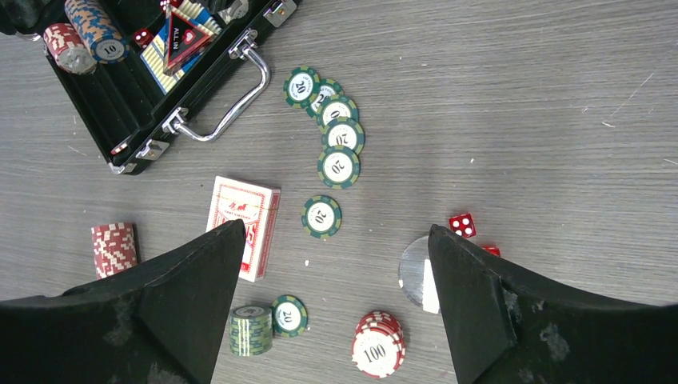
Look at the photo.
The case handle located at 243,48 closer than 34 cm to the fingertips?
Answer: Yep.
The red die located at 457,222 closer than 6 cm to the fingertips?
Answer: Nope.
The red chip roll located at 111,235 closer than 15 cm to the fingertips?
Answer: Nope.
